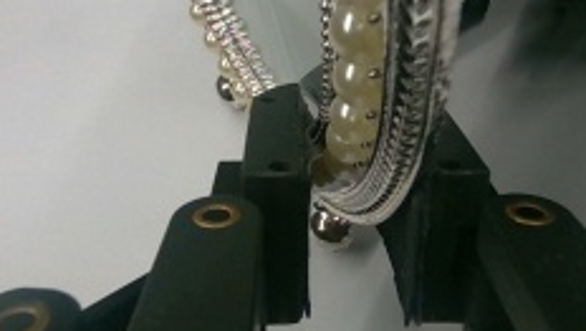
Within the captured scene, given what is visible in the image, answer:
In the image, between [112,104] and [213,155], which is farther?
[112,104]

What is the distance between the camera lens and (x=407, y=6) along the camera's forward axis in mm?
70

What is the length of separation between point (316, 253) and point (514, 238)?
0.07 m

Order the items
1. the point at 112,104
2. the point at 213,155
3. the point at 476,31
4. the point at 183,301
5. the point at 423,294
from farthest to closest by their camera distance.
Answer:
1. the point at 112,104
2. the point at 213,155
3. the point at 476,31
4. the point at 423,294
5. the point at 183,301

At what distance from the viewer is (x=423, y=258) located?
8.5 cm

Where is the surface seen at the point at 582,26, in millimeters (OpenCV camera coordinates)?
(71, -34, 132)

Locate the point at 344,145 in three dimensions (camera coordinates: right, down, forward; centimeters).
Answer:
(0.9, -0.3, 9.0)

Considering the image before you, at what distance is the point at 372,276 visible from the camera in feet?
0.42

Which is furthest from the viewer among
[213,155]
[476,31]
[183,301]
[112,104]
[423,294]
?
[112,104]

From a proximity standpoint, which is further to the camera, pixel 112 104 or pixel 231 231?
pixel 112 104

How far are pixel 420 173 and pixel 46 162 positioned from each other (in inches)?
6.17

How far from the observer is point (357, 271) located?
0.13m

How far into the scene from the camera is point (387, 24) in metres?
0.07

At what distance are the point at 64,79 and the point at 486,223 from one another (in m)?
0.19

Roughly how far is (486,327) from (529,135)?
0.06m

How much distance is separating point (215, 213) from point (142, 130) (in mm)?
114

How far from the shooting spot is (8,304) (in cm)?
6.4

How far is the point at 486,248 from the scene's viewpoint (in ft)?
0.24

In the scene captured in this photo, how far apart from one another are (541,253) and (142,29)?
176 millimetres

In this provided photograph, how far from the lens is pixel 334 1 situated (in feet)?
0.24

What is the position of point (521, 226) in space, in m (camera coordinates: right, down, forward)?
(0.031, 0.008, 0.073)

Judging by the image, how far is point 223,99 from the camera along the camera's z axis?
173 mm

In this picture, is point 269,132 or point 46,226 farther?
point 46,226
